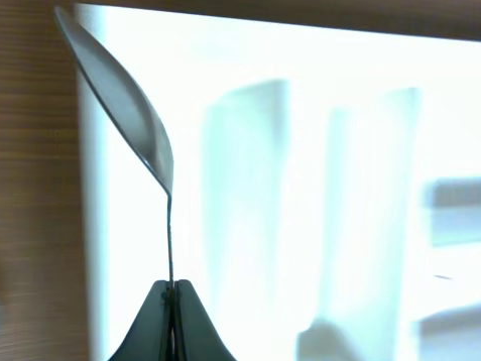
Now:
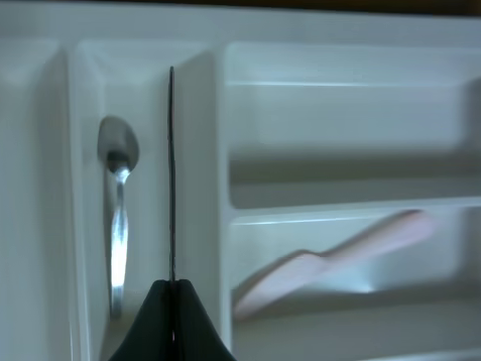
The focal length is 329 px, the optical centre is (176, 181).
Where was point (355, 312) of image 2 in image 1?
[471, 331]
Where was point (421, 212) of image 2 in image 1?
out of view
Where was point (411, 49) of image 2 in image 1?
out of view
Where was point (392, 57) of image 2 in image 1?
out of view
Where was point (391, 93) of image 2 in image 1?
out of view
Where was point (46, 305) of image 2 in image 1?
hidden
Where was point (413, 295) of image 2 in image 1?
out of view
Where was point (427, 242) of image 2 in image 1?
out of view
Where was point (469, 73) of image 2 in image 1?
out of view
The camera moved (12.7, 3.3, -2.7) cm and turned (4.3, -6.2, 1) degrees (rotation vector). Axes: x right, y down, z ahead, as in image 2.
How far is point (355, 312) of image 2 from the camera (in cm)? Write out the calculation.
In image 1: (471, 331)
Lens distortion: small
Corrected for the turn = (471, 331) rotated by (-4.3, 6.2, -1) degrees = (561, 376)
Shift in x = 561 - 355 = 206 px
Pixels from centre = 561 - 176 = 385 px
Depth = (focal length · move right - pixels from centre · move ahead) / shift = (329 · 12.7 - 385 · (-2.7)) / 206 = (4178.3 - (-1039.5)) / 206 = 5217.8 / 206 = 25.3 cm
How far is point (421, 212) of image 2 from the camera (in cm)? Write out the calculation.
In image 1: out of view, so can't triangulate
Estimated depth ≈ 26.2 cm
